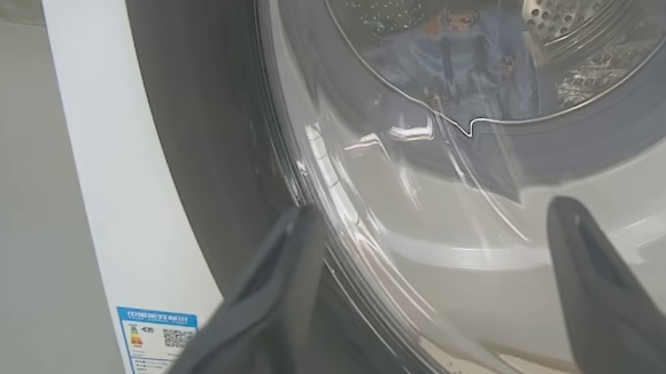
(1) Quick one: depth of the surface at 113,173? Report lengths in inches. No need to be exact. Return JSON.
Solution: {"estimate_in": 17}
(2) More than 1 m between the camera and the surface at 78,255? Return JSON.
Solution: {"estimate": false}
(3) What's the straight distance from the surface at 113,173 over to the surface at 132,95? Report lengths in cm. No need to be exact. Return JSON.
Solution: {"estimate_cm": 7}
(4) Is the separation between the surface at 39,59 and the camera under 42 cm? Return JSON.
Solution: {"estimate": false}
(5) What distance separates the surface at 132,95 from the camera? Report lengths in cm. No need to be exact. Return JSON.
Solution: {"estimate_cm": 39}
